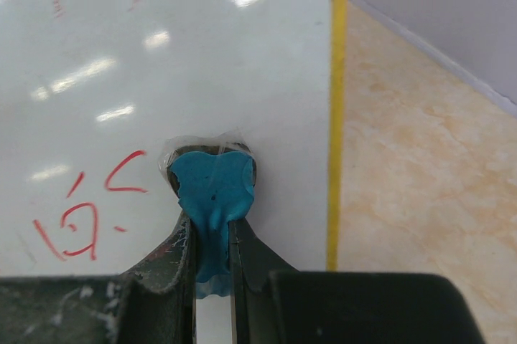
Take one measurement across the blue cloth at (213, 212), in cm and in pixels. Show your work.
True size ≈ 5.6 cm
Endpoints: (211, 155), (217, 294)
Apparent size = √((217 - 211)² + (294 - 155)²) = 139 px
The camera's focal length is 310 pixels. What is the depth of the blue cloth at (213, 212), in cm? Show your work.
Depth = focal length × true size / apparent size = 310 × 5.6 / 139 = 12.5 cm
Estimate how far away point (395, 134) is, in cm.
33.6
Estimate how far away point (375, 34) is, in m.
0.417
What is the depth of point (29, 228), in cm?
14.4
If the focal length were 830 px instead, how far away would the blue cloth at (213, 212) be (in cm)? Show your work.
Depth = focal length × true size / apparent size = 830 × 5.6 / 139 = 33.4 cm
